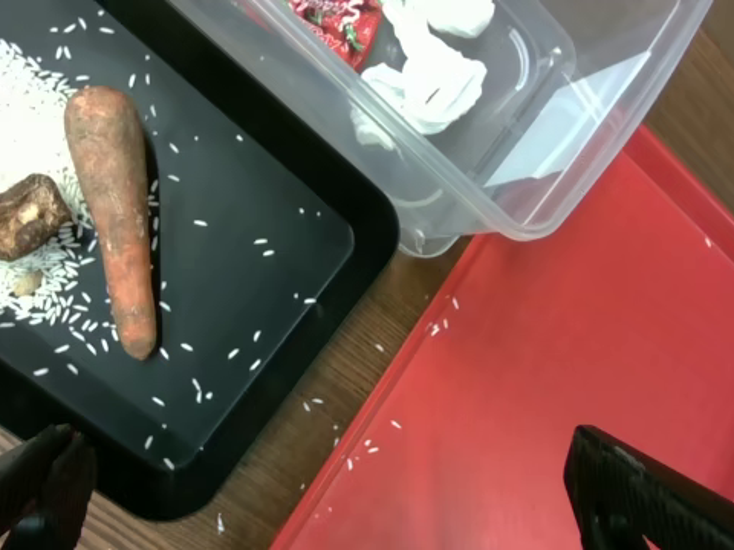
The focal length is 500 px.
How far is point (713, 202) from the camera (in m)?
0.344
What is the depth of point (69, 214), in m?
0.231
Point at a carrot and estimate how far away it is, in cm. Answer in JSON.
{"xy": [103, 127], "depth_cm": 21.9}
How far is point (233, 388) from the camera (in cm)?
26.3
